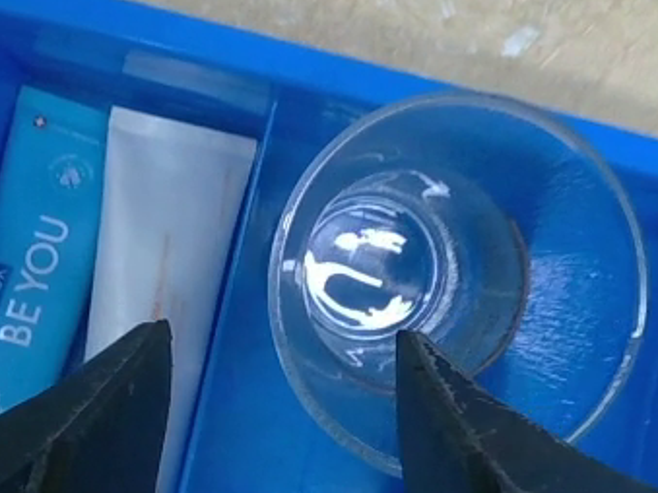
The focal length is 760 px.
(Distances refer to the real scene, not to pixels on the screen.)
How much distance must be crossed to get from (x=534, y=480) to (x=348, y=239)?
0.529 ft

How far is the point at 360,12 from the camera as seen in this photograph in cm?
27.2

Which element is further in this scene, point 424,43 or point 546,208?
point 424,43

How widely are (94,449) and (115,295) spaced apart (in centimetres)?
14.2

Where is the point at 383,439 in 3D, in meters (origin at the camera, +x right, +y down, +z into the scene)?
(0.012, 0.042, 0.167)

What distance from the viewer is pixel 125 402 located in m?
0.11

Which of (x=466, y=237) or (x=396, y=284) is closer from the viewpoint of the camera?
(x=466, y=237)

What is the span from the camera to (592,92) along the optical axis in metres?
0.28

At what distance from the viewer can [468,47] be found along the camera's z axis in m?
0.28

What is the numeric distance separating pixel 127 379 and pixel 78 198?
0.463ft

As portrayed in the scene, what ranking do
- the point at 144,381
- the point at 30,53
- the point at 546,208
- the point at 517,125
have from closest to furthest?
the point at 144,381 < the point at 517,125 < the point at 546,208 < the point at 30,53

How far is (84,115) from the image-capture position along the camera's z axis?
24.4 centimetres

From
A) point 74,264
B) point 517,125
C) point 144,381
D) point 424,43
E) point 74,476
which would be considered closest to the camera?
point 74,476

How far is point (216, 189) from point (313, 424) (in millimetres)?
89

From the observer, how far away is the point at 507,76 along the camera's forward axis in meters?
0.28

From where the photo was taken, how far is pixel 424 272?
0.777ft

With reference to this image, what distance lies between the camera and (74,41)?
0.19 meters

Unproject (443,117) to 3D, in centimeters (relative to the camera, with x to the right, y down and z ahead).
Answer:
(2.5, -2.8, 16.6)

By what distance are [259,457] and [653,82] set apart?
0.664 ft

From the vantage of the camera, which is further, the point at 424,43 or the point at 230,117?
the point at 424,43

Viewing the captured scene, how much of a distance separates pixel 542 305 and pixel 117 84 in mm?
138

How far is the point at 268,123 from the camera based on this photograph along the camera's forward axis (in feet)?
0.70

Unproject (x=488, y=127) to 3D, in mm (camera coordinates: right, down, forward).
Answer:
(35, -27, 168)
